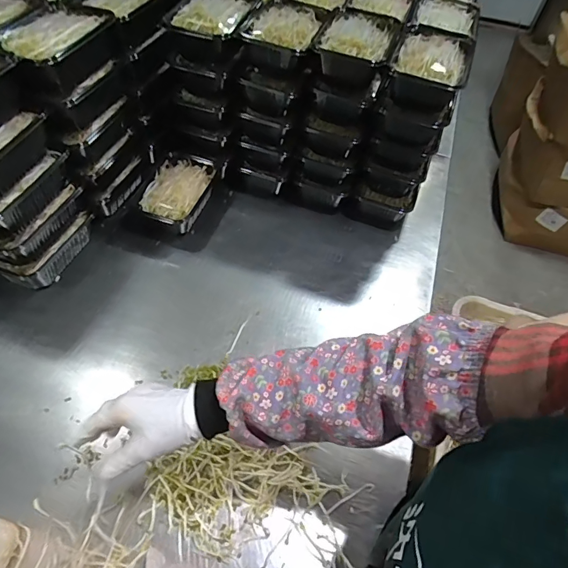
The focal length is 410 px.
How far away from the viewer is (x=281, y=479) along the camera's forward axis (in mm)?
546

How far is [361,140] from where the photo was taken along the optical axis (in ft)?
2.358

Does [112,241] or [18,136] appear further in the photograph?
[112,241]

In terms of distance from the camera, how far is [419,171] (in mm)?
779

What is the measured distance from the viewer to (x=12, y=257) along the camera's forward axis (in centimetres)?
61.0

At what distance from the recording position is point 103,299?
27.83 inches

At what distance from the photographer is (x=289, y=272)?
2.529ft

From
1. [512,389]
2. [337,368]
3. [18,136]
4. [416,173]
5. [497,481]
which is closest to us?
[497,481]

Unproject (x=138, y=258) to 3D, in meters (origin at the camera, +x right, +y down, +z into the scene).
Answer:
(-0.270, -0.047, 0.764)

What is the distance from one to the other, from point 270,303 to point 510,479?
503mm

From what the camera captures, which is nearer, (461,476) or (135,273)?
(461,476)

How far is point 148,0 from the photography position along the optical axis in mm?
719

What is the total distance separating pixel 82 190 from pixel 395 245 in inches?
23.29

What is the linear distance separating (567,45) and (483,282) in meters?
0.974

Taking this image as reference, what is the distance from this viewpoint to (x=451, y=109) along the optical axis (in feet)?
2.177

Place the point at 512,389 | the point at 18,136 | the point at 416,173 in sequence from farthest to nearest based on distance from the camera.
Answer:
the point at 416,173 → the point at 18,136 → the point at 512,389

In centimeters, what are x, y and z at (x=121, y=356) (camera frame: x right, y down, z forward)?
(-25.4, 11.2, 64.5)

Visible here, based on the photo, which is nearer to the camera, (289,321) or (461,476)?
(461,476)

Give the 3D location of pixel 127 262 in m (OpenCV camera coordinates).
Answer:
(-0.289, -0.040, 0.758)

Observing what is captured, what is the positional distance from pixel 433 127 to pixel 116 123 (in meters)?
0.556

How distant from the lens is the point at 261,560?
497 millimetres

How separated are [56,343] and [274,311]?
34.8cm

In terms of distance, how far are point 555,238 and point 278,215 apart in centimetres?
167.0
